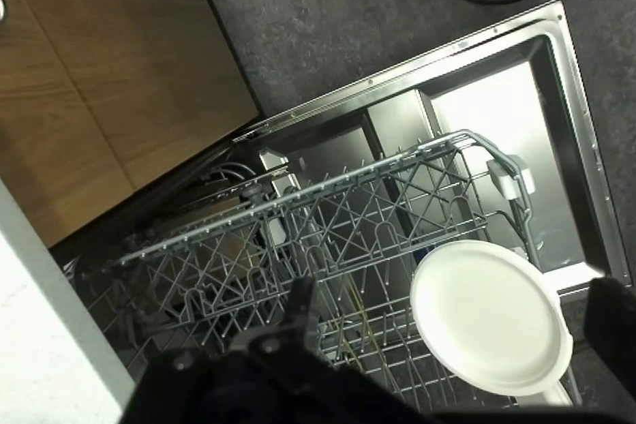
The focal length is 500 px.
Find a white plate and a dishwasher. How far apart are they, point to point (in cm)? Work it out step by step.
White plate: pixel (486, 304), depth ~ 53.7 cm
Dishwasher: pixel (440, 154), depth ~ 50.0 cm
Offset across the image ~ 16.5 cm
Depth offset = 53.7 - 50.0 = 3.7 cm
Straight-line distance = sqrt(offset across the image**2 + depth offset**2) = sqrt(16.5**2 + 3.7**2) = 16.9 cm
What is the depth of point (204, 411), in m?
0.107
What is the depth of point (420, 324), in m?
0.579
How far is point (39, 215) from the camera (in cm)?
42.5
